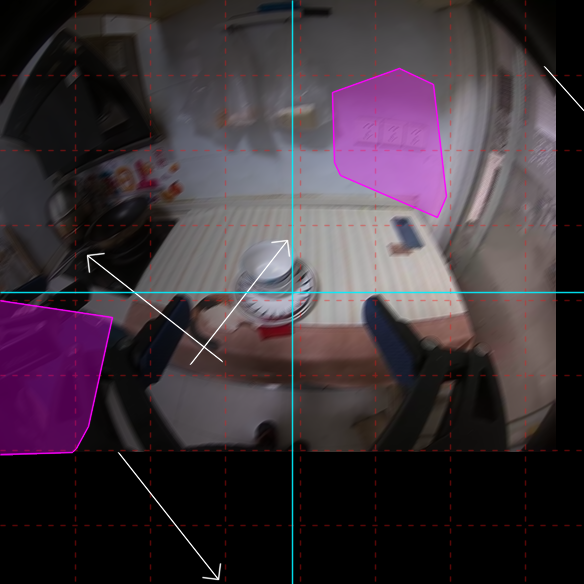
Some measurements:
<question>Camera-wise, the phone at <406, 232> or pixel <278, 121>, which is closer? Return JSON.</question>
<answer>{"estimate": "pixel <278, 121>"}</answer>
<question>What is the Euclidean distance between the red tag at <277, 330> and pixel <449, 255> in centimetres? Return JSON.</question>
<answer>{"estimate_cm": 69.0}</answer>
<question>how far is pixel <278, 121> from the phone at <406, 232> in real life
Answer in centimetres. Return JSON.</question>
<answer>{"estimate_cm": 54.7}</answer>
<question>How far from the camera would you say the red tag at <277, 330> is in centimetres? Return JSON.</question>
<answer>{"estimate_cm": 44.7}</answer>
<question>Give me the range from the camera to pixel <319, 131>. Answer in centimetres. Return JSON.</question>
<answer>{"estimate_cm": 62.0}</answer>
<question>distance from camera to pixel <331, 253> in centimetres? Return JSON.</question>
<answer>{"estimate_cm": 61.5}</answer>
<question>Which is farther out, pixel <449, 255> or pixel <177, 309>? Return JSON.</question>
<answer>{"estimate": "pixel <449, 255>"}</answer>
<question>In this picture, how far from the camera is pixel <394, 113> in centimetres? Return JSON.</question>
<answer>{"estimate_cm": 52.9}</answer>
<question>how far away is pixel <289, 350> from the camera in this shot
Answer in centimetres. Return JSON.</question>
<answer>{"estimate_cm": 41.3}</answer>
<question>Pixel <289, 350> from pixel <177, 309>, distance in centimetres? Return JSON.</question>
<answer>{"estimate_cm": 38.8}</answer>
